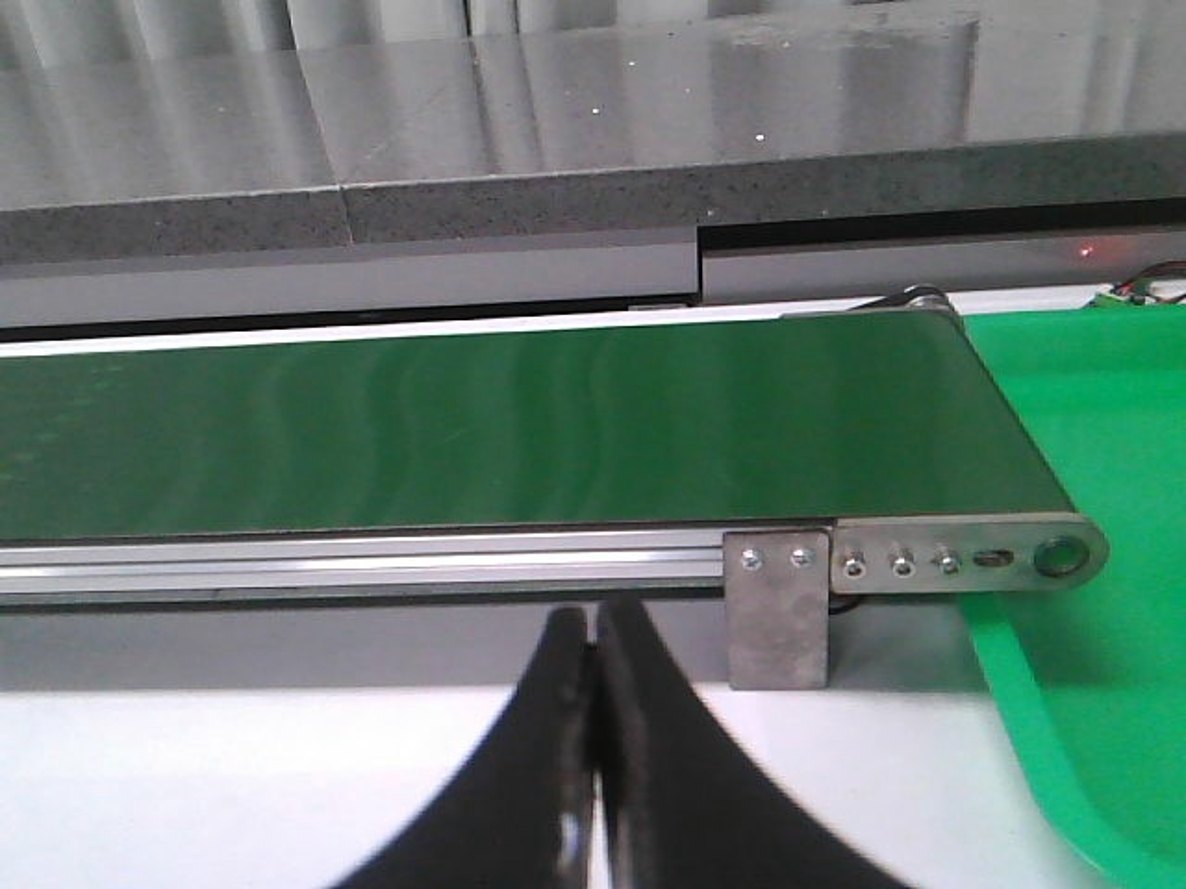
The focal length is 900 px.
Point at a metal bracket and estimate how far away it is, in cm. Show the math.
Location: (779, 608)
Edges: (725, 610), (829, 610)
Span in the image = 829 - 725 = 104 px
Actual span ≈ 3.3 cm
Depth = focal length · actual span / span in the image = 900 · 3.3 / 104 = 28.6 cm
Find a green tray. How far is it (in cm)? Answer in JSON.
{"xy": [1094, 556], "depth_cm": 27.3}
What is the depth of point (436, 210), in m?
0.56
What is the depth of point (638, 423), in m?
0.34
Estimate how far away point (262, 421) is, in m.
0.37
